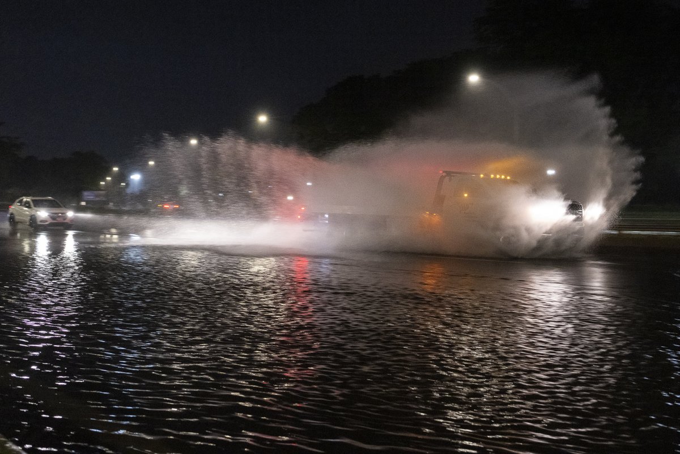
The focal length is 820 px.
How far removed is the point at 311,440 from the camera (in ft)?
16.6

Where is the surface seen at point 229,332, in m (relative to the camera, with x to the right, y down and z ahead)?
(-1.23, 1.17, 9.06)

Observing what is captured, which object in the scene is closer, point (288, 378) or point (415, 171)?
point (288, 378)

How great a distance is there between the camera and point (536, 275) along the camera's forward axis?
15.6m

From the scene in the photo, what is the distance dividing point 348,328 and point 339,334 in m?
0.43

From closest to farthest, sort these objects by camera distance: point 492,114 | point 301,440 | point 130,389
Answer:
point 301,440
point 130,389
point 492,114

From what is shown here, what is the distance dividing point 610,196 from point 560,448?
1312 inches

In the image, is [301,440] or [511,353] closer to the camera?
[301,440]

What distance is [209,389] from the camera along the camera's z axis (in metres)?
6.38

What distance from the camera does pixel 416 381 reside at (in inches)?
263

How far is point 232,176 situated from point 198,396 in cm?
5239

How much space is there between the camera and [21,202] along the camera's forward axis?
36.4 meters

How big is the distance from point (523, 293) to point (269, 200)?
3067cm

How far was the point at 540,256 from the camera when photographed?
67.6 ft

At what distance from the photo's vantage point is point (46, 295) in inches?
475

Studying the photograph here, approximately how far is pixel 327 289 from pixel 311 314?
2.70 m

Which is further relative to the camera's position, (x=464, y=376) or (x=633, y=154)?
(x=633, y=154)

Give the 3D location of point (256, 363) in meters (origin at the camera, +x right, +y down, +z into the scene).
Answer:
(-0.75, 1.23, 7.38)

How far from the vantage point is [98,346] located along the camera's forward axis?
814cm

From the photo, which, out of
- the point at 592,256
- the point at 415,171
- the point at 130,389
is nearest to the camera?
the point at 130,389

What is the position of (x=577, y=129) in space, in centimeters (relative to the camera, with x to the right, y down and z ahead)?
(933, -383, 3200)

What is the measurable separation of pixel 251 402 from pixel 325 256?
14217mm

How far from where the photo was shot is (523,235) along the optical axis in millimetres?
20469
